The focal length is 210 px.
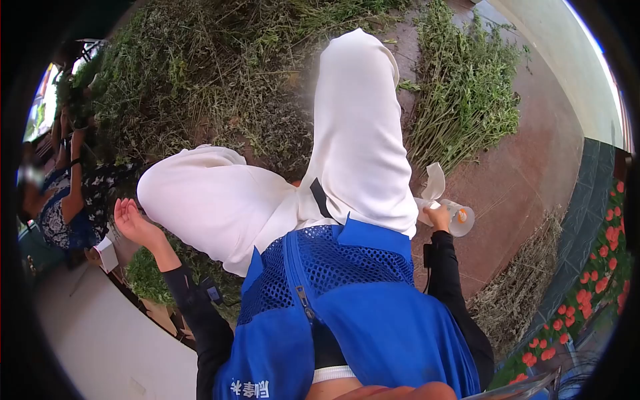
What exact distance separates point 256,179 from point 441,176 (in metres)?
0.58

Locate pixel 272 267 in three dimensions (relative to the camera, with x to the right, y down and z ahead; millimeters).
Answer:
(-80, 89, 271)

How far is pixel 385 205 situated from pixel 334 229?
91 mm

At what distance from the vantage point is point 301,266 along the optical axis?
243mm

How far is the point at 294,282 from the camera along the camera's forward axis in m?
0.23

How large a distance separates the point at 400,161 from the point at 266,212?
29.2 centimetres

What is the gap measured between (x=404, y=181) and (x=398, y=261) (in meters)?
0.14

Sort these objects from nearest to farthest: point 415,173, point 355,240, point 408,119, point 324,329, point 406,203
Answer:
1. point 324,329
2. point 355,240
3. point 406,203
4. point 408,119
5. point 415,173

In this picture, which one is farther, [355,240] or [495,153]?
[495,153]

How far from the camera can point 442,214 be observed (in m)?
0.55

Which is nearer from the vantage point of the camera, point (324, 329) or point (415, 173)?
point (324, 329)

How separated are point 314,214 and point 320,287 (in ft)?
0.70

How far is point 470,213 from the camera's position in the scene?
0.63 meters

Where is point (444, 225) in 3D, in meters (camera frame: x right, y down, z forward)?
(0.331, 0.058, 0.518)

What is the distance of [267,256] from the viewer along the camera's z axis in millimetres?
301

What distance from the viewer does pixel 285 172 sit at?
711mm

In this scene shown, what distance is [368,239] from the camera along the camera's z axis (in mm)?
313

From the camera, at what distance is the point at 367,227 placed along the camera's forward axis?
1.115 ft

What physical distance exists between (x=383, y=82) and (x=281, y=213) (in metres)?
0.33

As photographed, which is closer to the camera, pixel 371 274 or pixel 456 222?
pixel 371 274

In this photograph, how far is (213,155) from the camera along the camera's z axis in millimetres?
485

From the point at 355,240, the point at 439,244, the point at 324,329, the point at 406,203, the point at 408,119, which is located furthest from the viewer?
the point at 408,119

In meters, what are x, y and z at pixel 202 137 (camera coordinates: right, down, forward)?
(-0.555, -0.297, 0.737)
